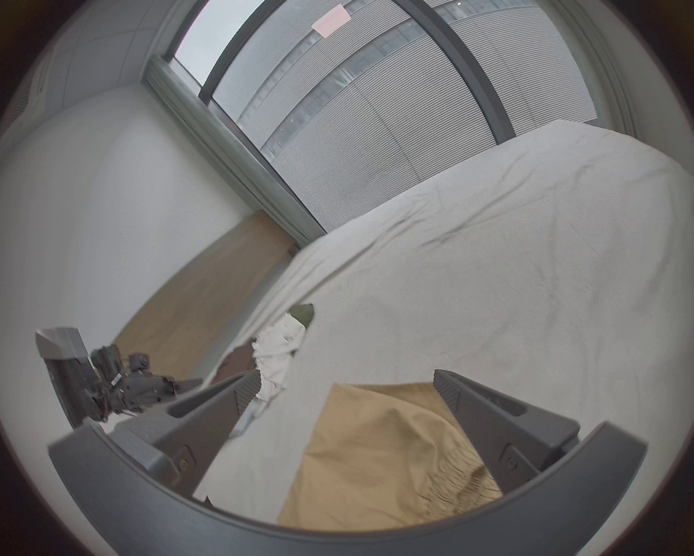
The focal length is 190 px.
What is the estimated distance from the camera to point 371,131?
36.99 inches

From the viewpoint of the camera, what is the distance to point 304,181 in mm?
1264

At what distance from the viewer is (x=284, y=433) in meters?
0.295

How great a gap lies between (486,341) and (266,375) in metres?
0.477

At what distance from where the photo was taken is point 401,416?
0.570ft

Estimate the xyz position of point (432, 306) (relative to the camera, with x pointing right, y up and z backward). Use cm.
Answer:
(15.3, -4.9, -31.4)

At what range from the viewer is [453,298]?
296mm

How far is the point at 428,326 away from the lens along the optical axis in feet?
0.950

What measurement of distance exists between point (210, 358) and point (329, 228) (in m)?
1.183

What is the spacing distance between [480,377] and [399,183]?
1168 millimetres

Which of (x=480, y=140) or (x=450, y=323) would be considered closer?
(x=450, y=323)

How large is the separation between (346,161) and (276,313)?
101.3 cm

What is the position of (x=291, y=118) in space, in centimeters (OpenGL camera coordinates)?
(-36.7, 107.8, -99.2)

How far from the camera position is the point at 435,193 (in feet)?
2.241

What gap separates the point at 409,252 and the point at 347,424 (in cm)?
41.9

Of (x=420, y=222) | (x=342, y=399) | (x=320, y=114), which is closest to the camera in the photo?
(x=342, y=399)

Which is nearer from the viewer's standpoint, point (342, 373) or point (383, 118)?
point (342, 373)

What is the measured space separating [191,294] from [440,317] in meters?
1.125

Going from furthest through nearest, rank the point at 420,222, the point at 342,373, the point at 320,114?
the point at 320,114
the point at 420,222
the point at 342,373

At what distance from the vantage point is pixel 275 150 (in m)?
1.168

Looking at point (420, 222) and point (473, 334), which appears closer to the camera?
point (473, 334)

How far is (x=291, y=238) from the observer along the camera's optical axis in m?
1.481

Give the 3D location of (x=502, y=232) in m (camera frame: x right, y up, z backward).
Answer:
(0.322, 0.096, -0.311)
